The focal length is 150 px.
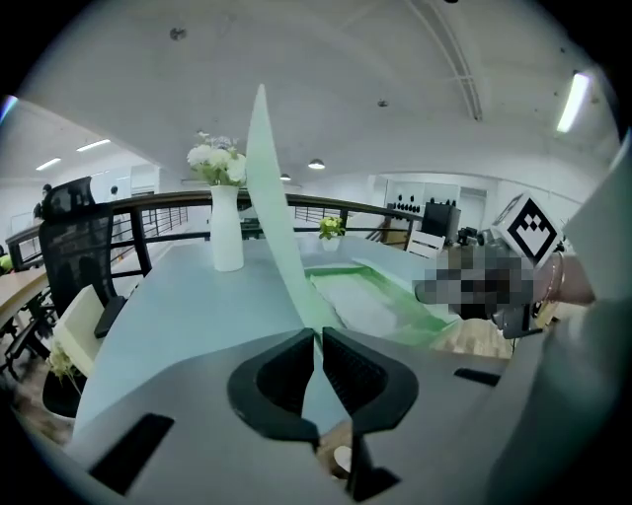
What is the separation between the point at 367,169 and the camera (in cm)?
385.8

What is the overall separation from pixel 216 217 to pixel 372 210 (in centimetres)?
134.5

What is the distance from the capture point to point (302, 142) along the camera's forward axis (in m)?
4.388

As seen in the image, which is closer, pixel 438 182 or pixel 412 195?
pixel 438 182

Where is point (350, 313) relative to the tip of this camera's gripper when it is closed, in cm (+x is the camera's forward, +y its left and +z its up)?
(16.7, -5.9, -5.9)

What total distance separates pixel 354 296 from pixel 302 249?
0.394 metres

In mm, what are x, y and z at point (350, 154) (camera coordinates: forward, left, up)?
(4027, -1058, 3125)

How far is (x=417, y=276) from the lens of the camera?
19.05 inches

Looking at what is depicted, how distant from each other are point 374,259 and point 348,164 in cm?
468.5

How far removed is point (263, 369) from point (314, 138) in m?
5.498

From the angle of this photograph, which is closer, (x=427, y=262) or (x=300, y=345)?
(x=300, y=345)

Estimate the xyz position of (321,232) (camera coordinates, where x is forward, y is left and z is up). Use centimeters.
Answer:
(65.1, -2.5, 10.3)

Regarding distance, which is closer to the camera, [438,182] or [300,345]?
[300,345]

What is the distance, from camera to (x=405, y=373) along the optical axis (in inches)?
1.85

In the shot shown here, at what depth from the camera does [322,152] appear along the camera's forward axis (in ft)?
15.136

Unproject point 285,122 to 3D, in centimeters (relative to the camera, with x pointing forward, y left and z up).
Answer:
(318.5, 79.6, 356.9)

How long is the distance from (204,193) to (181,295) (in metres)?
0.646

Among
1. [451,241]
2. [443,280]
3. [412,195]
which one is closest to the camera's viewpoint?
[443,280]

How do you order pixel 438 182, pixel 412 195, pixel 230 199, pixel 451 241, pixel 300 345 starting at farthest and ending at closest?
pixel 412 195 → pixel 438 182 → pixel 451 241 → pixel 230 199 → pixel 300 345

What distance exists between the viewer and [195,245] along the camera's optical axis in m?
0.584

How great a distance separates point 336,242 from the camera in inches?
26.00

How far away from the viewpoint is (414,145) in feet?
8.922

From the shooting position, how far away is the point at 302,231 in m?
1.089

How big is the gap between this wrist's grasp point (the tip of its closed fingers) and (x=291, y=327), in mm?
147

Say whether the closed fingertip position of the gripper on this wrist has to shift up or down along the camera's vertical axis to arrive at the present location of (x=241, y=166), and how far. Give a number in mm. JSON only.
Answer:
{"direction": "up", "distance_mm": 273}

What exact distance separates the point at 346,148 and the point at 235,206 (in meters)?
4.988

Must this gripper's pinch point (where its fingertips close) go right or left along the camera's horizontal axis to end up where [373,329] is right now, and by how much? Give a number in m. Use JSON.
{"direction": "right", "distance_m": 0.092}
